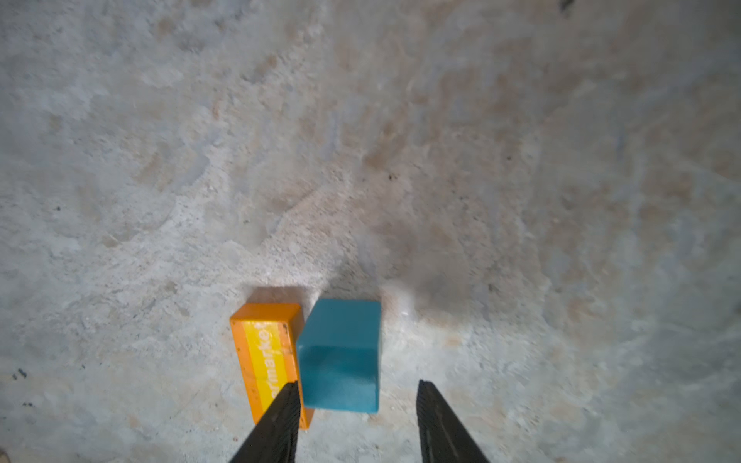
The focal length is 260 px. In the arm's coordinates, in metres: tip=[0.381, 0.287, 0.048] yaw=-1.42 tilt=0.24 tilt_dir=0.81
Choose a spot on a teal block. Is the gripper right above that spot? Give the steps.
Teal block: pixel (338, 344)
Where the gripper would land: (354, 394)
Offset right in the image ≈ -0.006 m
Offset up in the image ≈ 0.019 m
Image right, in the arm's axes = (cos(yaw), sin(yaw)) = (cos(-1.42), sin(-1.42)) = (0.150, -0.989)
Image up, in the arm's axes = (-sin(yaw), cos(yaw)) = (0.989, 0.150)
Move = offset right × image right + offset up × image up = -0.006 × (0.150, -0.989) + 0.019 × (0.989, 0.150) = (0.018, 0.009) m
Goal = tip + move = (0.381, 0.287) + (0.018, 0.009) = (0.399, 0.296) m
Distance to move = √(0.018² + 0.009²) = 0.02012 m
Lined up (within 0.02 m)? 0.02012 ≥ 0.02, so no
